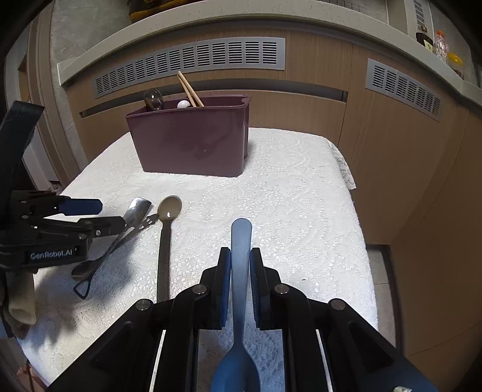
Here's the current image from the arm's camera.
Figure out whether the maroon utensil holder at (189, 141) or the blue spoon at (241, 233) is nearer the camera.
Closer: the blue spoon
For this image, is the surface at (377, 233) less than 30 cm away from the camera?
no
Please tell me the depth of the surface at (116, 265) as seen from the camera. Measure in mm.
The camera is 160 mm from the surface at (116, 265).
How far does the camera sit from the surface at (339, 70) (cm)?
Somewhere near 28.0 cm.
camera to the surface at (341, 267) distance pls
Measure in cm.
Around 15.6 cm.
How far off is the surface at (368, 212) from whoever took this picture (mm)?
About 521 mm from the camera.
